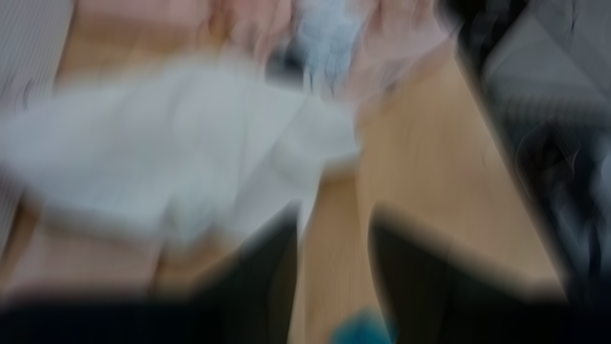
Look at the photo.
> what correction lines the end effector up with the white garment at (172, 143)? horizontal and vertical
Left by 9.3 cm, up by 0.9 cm.
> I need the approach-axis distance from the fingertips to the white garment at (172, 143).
About 8.7 cm.
